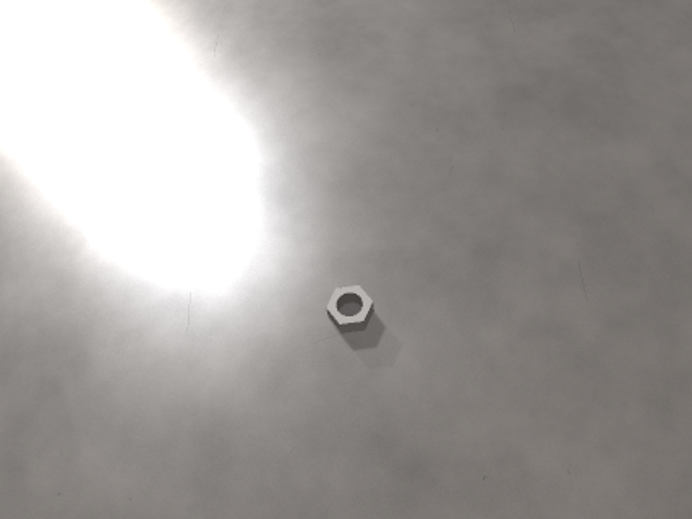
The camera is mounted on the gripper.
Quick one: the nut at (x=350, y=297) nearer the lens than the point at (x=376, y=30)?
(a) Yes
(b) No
a
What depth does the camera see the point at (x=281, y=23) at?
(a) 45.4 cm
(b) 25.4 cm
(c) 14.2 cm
a
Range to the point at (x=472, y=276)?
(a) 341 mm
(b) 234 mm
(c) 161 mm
a
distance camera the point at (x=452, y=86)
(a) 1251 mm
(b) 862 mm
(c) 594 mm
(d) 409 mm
d
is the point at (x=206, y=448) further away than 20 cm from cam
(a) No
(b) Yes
b
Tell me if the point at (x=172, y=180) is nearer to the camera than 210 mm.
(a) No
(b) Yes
a
